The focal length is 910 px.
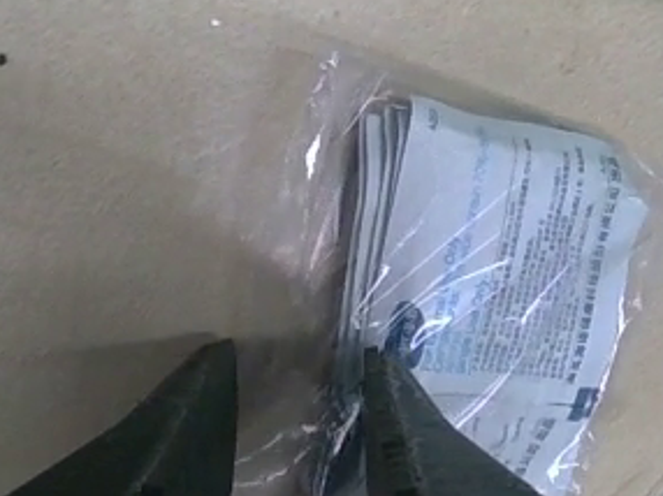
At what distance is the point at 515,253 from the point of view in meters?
0.154

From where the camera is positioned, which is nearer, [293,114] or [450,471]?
[450,471]

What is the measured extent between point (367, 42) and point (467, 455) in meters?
0.076

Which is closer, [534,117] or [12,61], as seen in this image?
[12,61]

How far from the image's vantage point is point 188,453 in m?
0.101

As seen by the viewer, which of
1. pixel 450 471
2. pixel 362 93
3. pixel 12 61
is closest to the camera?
pixel 450 471

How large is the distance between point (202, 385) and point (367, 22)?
6.5cm

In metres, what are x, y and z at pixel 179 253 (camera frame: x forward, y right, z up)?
(0.145, -0.024, -0.001)

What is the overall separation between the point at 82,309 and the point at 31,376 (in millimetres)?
13

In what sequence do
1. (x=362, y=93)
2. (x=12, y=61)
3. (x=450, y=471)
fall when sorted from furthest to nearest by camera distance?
(x=362, y=93) → (x=12, y=61) → (x=450, y=471)

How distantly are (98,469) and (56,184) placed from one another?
55 mm

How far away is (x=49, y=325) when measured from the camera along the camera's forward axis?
14.0 centimetres

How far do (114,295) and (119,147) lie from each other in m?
0.023

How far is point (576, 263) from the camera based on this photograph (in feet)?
0.523

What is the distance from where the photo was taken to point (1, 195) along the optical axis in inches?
5.21

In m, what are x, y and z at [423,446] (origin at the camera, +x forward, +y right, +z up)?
(0.099, 0.010, -0.022)

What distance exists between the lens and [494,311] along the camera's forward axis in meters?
0.157

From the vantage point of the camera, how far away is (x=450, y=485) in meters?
0.089

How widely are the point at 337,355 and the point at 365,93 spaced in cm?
4.5

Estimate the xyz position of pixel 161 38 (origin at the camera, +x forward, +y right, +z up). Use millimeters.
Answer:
(135, -26, 32)

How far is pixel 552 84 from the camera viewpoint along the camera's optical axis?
16.4 centimetres

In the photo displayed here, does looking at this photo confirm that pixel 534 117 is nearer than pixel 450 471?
No

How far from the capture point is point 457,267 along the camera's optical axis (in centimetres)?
15.2
